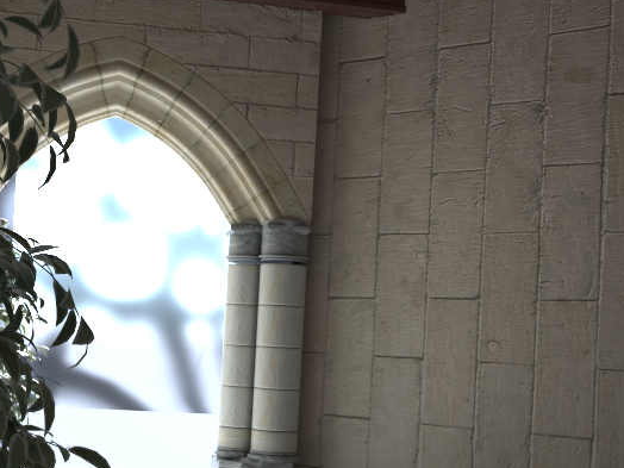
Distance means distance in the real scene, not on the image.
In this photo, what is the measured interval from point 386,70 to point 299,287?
1.30 m

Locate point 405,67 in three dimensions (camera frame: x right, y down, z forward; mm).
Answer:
(511, -909, 5976)

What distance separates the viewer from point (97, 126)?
7.60 meters

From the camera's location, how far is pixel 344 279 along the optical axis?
6.01m

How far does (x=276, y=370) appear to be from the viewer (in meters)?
5.76

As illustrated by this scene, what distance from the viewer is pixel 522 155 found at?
5.53 meters

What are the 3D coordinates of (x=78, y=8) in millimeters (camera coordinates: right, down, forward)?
(-1259, -1201, 5783)

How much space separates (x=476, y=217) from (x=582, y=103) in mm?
767

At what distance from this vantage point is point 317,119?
20.5ft

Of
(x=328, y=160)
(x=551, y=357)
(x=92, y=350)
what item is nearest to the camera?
(x=551, y=357)

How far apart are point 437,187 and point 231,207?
45.6 inches

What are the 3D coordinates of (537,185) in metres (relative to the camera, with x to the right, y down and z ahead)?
(1.14, -0.24, 5.46)

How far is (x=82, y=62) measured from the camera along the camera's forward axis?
5755 mm

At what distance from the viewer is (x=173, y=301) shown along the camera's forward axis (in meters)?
7.57

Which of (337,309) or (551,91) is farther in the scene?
(337,309)

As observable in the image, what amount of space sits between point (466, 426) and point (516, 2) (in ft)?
7.25

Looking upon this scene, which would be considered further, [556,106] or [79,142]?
[79,142]

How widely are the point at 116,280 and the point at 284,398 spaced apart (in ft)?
7.29

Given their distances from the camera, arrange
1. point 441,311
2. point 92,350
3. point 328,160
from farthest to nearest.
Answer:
point 92,350, point 328,160, point 441,311

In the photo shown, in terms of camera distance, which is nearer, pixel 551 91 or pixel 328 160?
pixel 551 91

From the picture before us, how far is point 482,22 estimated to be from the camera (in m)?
5.76

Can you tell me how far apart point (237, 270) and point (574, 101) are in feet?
6.58

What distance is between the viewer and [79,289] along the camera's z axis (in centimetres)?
744
